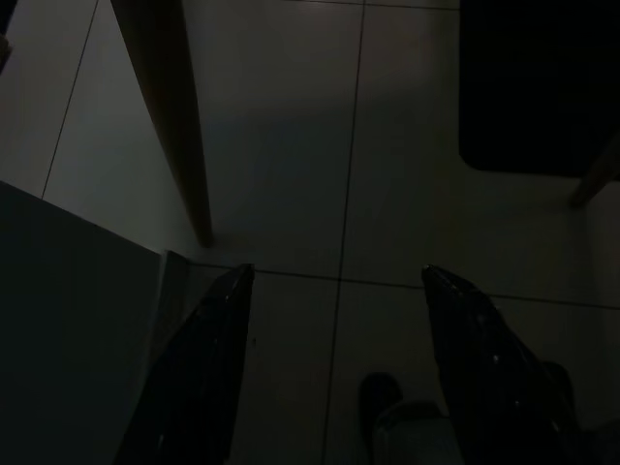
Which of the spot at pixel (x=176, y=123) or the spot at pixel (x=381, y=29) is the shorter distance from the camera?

the spot at pixel (x=176, y=123)

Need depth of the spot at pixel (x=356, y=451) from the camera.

approximately 0.619 m

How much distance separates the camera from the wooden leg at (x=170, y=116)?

approximately 0.360 m

